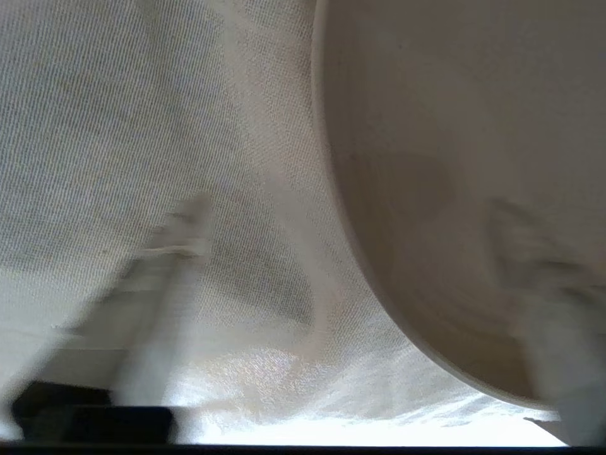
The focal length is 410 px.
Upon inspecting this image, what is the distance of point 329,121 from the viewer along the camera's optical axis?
12.8 cm

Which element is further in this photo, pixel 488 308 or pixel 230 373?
pixel 230 373

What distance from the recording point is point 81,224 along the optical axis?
14.2cm

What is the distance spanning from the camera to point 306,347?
0.578 feet

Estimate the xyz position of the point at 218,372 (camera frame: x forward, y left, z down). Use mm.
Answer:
(186, 38, 66)

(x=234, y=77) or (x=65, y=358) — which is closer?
(x=65, y=358)

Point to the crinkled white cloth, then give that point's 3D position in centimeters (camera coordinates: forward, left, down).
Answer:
(69, 127), at (13.0, 7.3, -3.1)

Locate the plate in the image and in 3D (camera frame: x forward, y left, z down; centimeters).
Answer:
(511, 127), at (15.1, -7.8, -3.7)

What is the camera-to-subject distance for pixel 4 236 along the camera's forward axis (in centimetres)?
13.6

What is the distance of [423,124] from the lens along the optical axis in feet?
0.469

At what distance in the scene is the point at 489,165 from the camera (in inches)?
5.93

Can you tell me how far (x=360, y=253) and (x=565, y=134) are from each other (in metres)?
0.095

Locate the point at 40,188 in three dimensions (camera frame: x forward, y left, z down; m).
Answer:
(0.134, 0.084, -0.012)

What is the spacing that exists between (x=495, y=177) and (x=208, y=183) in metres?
0.106

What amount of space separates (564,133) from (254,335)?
147 mm

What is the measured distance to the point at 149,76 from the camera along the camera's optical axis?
0.434ft

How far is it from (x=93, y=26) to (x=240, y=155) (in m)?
0.057

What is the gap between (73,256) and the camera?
14.5 cm

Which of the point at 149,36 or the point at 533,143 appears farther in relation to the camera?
the point at 533,143
